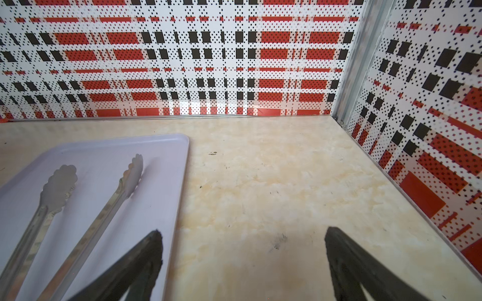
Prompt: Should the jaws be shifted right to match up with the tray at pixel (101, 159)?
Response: No

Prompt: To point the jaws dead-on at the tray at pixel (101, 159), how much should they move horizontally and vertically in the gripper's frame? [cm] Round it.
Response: left: 26 / down: 7

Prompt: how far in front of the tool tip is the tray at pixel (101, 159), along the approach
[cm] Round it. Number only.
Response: 21

